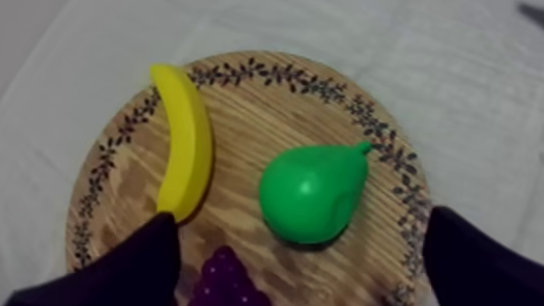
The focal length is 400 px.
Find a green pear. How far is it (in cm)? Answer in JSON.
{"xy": [313, 194], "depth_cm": 26.3}
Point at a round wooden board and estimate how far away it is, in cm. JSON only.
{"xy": [260, 96], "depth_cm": 35.9}
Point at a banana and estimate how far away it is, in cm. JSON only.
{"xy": [188, 154], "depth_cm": 31.2}
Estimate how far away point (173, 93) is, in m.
0.33
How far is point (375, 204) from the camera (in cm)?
30.6
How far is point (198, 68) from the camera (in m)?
0.38
